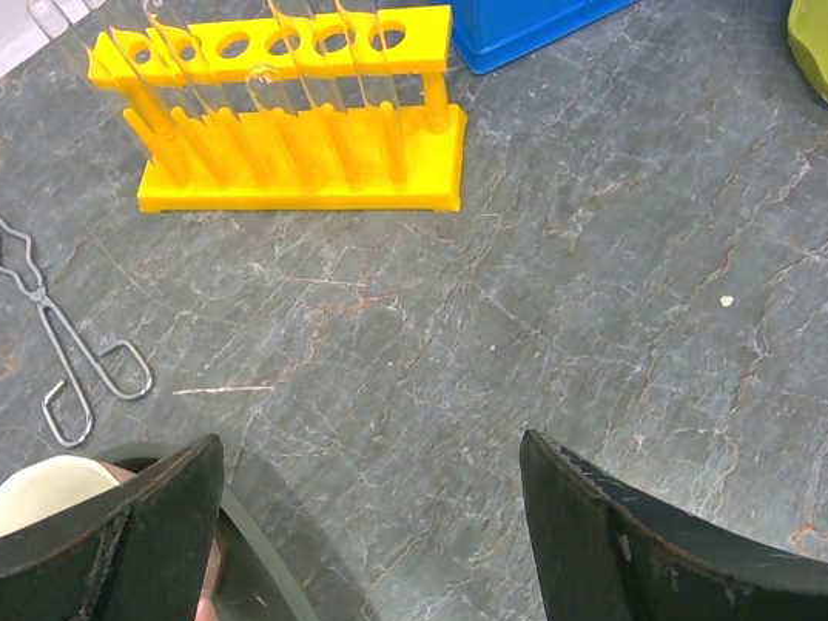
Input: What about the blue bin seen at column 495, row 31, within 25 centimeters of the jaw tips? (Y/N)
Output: N
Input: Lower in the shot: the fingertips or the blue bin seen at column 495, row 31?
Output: the fingertips
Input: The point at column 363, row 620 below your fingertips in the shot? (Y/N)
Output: Y
